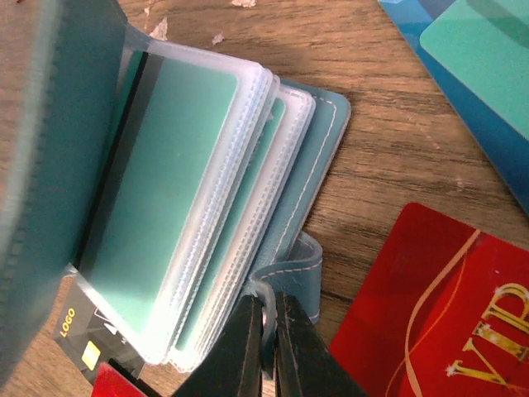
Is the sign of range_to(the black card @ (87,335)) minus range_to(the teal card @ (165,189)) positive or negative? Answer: positive
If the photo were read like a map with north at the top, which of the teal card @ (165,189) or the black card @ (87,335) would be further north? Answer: the teal card
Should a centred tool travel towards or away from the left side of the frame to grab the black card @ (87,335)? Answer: towards
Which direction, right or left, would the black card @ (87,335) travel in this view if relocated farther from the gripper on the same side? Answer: left
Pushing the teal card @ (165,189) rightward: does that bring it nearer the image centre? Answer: yes
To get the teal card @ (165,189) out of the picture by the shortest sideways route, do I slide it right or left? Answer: left
